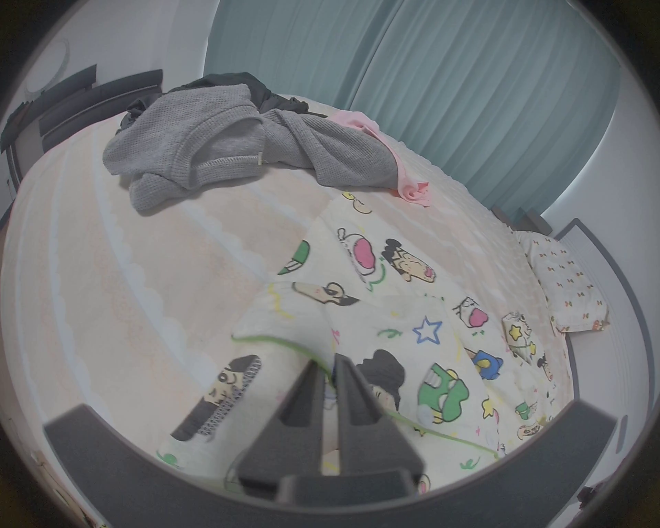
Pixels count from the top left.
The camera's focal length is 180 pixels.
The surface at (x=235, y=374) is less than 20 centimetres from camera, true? yes
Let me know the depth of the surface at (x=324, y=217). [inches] approximately 6.9 inches
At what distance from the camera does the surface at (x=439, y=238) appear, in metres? approximately 0.266 metres
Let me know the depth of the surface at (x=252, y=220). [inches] approximately 6.4 inches
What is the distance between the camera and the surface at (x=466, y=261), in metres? approximately 0.258 metres
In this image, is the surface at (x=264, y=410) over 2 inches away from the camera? yes
